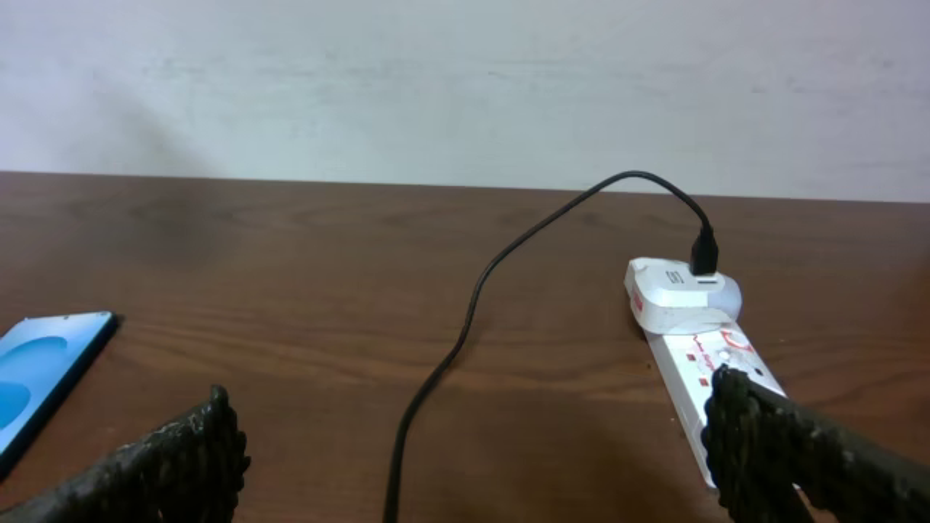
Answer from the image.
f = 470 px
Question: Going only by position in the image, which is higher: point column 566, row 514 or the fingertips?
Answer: the fingertips

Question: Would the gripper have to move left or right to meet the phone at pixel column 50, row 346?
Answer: left

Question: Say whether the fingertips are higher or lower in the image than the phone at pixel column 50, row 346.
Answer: lower

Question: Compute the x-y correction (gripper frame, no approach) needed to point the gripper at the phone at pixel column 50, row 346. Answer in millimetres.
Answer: left by 304mm, down by 130mm

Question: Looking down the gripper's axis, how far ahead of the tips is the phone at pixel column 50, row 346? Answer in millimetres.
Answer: 212mm

